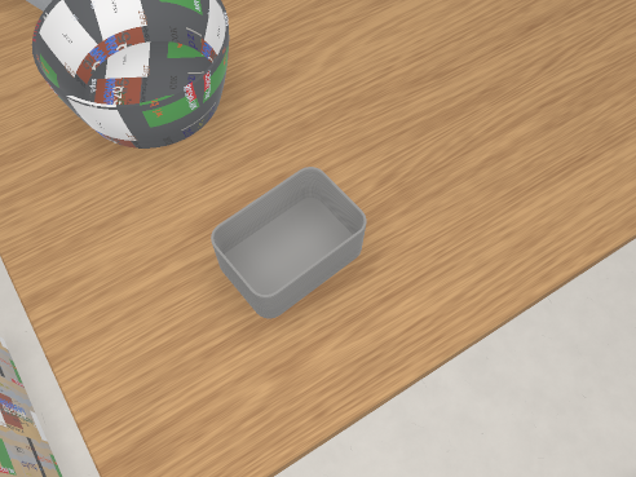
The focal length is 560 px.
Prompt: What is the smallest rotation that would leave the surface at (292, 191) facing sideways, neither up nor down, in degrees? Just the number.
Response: 0

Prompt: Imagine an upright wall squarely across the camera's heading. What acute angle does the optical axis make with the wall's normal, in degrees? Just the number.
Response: 62

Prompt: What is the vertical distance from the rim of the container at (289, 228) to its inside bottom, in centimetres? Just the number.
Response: 5

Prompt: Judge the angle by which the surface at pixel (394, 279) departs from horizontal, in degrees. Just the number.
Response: 0

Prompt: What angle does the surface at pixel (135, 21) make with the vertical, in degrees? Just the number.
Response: 15

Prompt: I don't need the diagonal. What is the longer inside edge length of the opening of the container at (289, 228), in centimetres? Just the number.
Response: 11

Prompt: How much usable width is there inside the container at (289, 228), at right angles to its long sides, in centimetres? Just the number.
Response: 8

